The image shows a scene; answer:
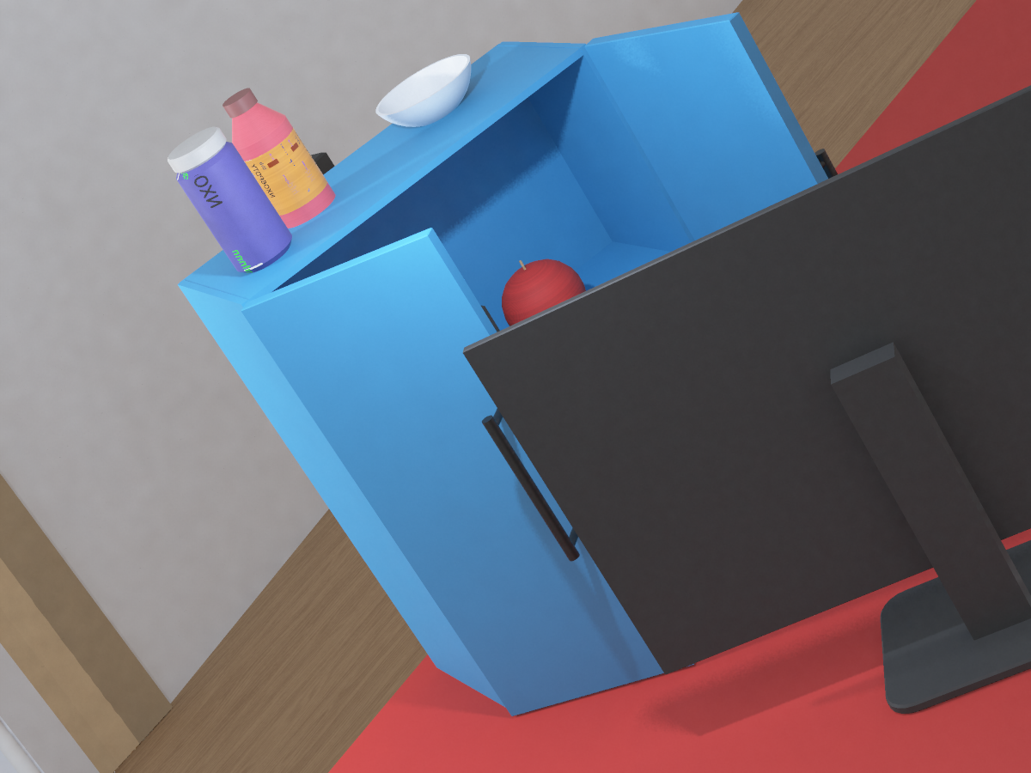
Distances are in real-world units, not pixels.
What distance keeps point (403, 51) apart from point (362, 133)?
0.925 ft

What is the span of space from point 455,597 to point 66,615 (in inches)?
108.64

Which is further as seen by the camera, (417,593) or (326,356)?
(417,593)

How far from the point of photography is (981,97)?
293.4 cm

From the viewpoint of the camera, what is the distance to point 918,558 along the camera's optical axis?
1.968m

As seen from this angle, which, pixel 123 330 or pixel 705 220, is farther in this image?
pixel 123 330

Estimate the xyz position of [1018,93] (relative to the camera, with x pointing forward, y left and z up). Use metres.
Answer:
(1.770, -0.375, 0.219)

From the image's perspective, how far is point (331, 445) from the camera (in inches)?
84.46

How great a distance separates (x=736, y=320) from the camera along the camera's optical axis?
1879mm

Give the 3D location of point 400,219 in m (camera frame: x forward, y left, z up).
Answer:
(2.347, 0.113, 0.165)

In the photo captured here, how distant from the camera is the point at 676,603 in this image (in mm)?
2011

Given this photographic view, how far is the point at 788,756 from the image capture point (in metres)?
1.987

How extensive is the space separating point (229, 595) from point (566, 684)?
9.905ft

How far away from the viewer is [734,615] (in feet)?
6.600

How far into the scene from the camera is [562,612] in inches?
85.99

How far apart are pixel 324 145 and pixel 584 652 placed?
352.0 centimetres

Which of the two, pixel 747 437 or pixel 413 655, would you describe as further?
pixel 413 655
